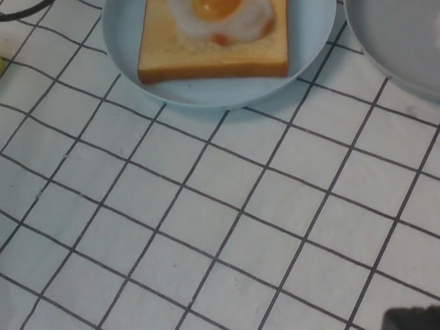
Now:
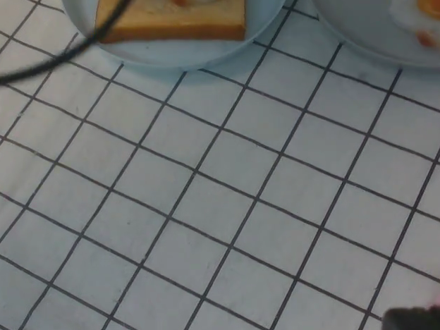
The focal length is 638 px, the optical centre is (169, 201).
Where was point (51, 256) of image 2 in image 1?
[98, 299]
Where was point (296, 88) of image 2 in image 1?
[342, 125]
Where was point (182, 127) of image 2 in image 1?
[227, 167]
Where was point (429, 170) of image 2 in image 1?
out of view
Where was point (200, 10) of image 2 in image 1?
[243, 50]
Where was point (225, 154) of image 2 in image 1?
[270, 193]
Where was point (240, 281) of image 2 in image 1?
[290, 326]
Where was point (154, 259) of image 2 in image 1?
[201, 303]
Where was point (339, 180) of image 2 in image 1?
[390, 220]
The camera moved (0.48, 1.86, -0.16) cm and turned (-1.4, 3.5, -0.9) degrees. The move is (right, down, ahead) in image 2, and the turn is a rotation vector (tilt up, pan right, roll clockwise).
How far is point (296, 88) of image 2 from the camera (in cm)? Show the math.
In image 1: (342, 125)
Lens distortion: small
With the camera's turn undone = (342, 125) rotated by (1.4, -3.5, 0.9) degrees = (303, 113)
Shift in y = 113 - 88 = 25 px
Pixels from centre = 113 - 201 = -88 px
Depth = (focal length · move down - pixels from centre · move ahead) / shift = (638 · 1.86 - (-88) · (-0.16)) / 25 = (1186.68 - 14.08) / 25 = 1172.6 / 25 = 46.9 cm
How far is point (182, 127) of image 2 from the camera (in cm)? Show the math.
In image 1: (227, 167)
Lens distortion: small
With the camera's turn undone = (227, 167) rotated by (1.4, -3.5, 0.9) degrees = (189, 152)
Shift in y = 152 - 127 = 25 px
Pixels from centre = 152 - 201 = -49 px
Depth = (focal length · move down - pixels from centre · move ahead) / shift = (638 · 1.86 - (-49) · (-0.16)) / 25 = (1186.68 - 7.84) / 25 = 1178.84 / 25 = 47.2 cm
